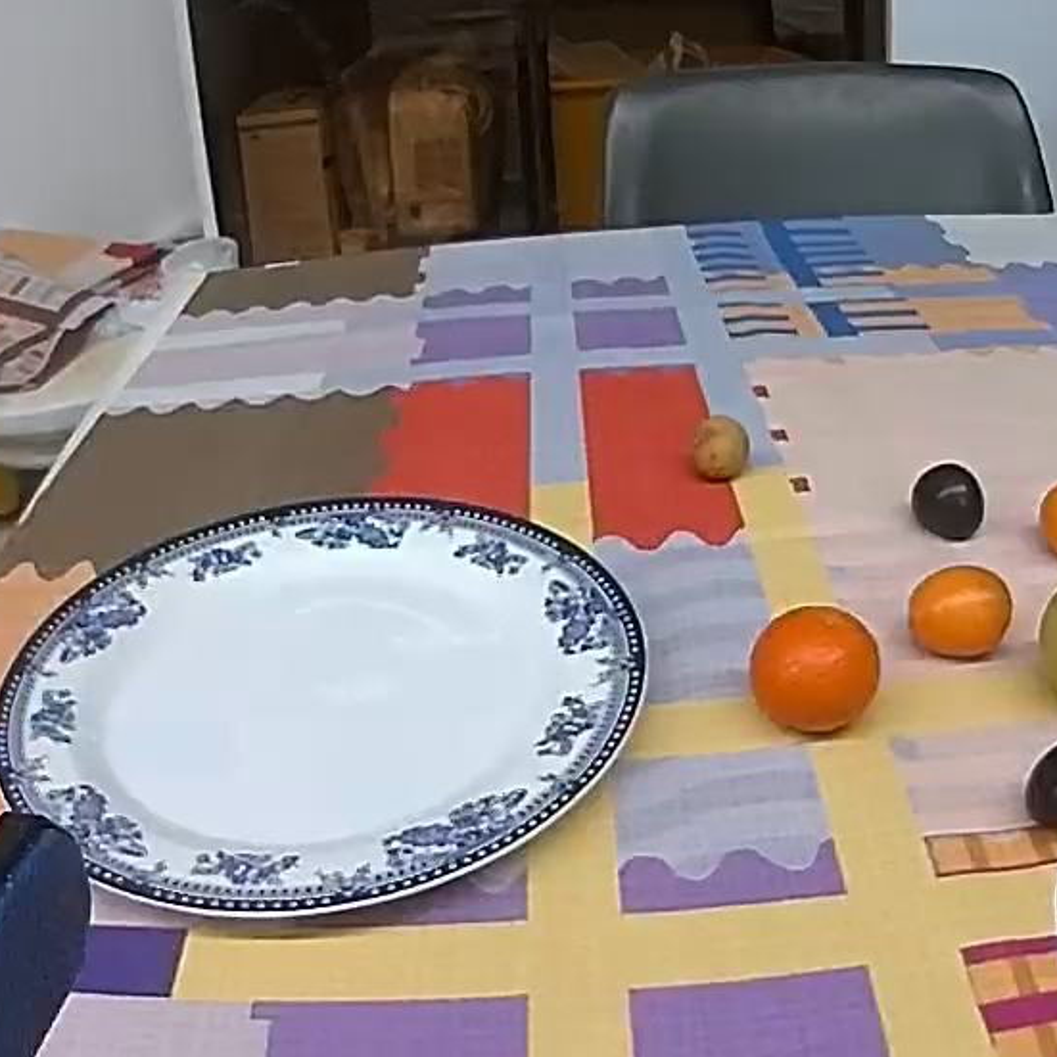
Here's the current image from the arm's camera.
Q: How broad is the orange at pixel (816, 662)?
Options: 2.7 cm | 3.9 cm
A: 3.9 cm
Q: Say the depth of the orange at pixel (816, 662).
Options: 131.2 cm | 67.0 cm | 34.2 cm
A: 34.2 cm
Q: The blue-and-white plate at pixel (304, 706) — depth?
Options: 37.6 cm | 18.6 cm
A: 37.6 cm
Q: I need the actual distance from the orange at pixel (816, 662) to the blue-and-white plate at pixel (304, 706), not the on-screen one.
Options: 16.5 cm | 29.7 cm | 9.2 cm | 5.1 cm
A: 16.5 cm
